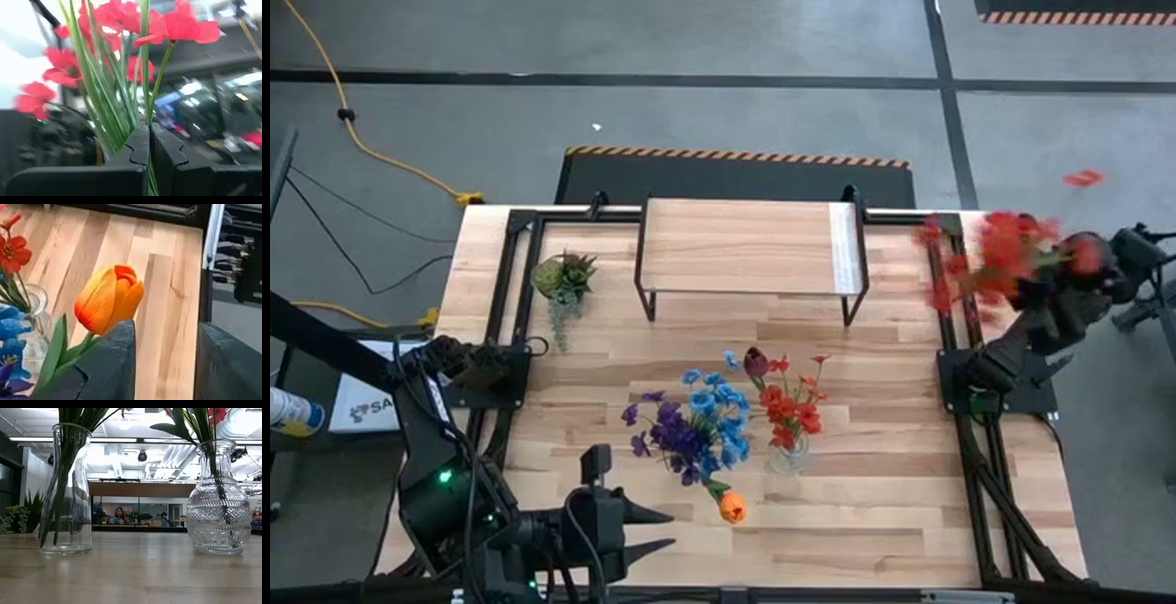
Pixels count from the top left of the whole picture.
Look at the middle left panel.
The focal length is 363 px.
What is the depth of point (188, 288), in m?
0.62
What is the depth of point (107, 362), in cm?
7.6
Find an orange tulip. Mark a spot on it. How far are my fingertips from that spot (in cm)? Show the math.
Where the fingertips would meet: pixel (171, 341), depth ≈ 11.0 cm
Orange tulip: pixel (112, 298), depth ≈ 19.6 cm
Ahead = object depth − fingertip depth = 19.6 − 11.0 = 8.6 cm
Right of the fingertips ≈ -2.4 cm
Down from the fingertips ≈ -0.8 cm
Straight-line distance = √(ahead² + right² + down²) = √(8.6² + (-2.4)² + (-0.8)²) = 9.0 cm
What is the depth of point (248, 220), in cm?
74.9
